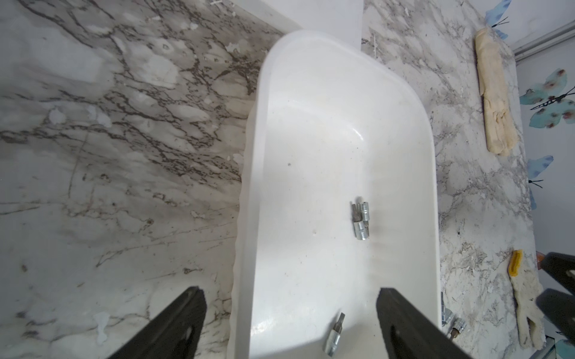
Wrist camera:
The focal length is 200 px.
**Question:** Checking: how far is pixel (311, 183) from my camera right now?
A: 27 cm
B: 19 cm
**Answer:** B

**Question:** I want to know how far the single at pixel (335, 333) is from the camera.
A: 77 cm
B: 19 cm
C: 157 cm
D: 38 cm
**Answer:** B

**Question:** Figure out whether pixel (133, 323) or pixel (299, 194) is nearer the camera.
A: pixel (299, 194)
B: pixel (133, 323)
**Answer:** B

